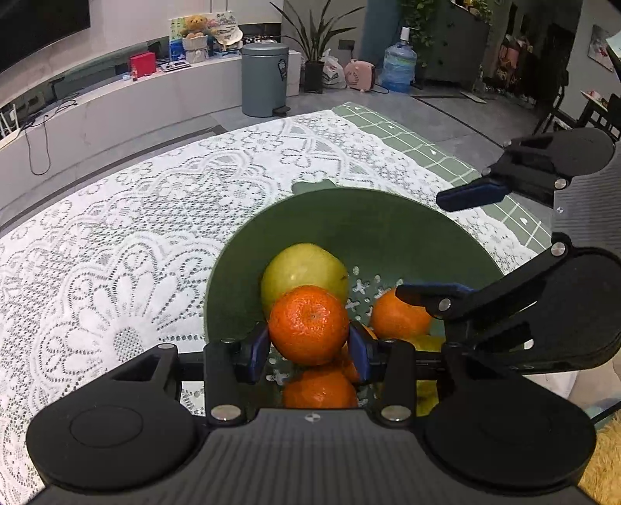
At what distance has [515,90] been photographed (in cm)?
320.5

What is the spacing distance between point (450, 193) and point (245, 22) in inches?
74.98

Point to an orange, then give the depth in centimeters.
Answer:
[308,324], 13.2 centimeters

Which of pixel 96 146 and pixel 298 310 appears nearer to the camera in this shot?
pixel 298 310

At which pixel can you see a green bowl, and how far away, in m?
[372, 232], 0.239 m

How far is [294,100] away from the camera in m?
1.621

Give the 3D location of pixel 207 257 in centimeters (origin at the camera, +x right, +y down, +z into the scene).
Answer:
(-10.1, -0.2, 26.6)

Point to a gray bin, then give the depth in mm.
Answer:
[265,79], 1260 mm

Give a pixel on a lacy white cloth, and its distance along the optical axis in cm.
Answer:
[136, 232], 27.9 cm

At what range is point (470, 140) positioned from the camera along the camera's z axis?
156.0 cm

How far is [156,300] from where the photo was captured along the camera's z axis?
0.754ft

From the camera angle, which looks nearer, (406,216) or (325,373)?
(325,373)

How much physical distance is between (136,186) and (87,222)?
85 millimetres

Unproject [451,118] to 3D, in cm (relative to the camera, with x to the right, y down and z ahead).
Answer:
(103.4, -104.7, 178.7)

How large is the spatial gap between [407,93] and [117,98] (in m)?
2.105

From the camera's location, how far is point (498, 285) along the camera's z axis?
0.107m

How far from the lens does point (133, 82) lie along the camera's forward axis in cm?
104.6

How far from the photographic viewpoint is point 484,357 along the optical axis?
8.0 cm

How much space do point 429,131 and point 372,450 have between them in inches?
72.11

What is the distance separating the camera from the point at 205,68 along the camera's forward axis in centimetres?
121.2

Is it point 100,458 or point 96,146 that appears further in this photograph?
point 96,146
